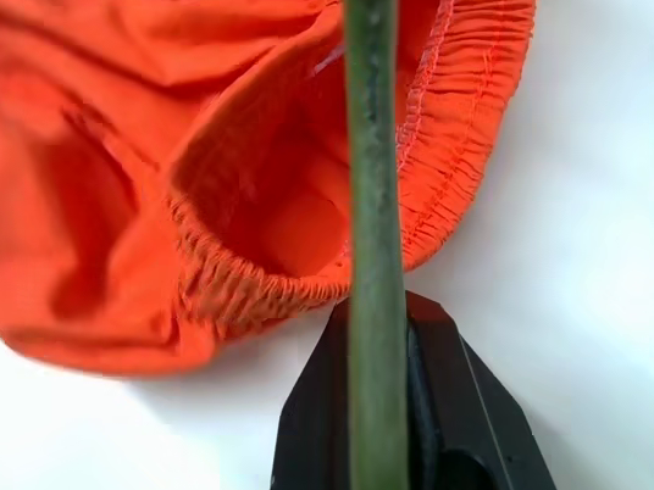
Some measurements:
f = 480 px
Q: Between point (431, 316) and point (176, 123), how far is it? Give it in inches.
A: The distance is about 3.8 in.
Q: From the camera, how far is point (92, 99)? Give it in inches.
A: Its depth is about 5.6 in.
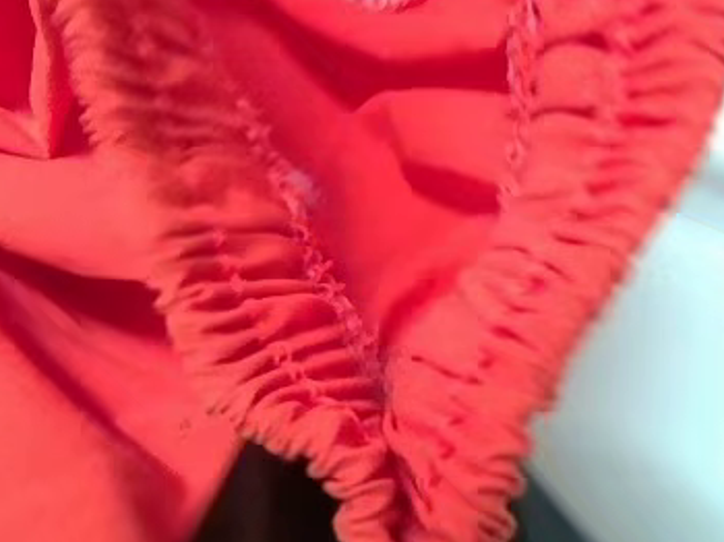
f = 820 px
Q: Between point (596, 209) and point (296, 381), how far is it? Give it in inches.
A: The distance is about 1.0 in.
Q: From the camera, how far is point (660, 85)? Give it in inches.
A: Its depth is about 2.6 in.
